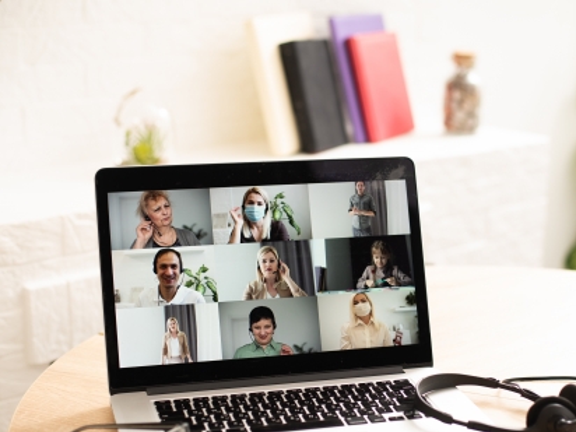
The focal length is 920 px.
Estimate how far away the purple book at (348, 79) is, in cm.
225.0
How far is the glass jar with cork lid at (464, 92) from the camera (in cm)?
236.1
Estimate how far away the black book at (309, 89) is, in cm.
213.3
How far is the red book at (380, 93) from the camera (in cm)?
227.5
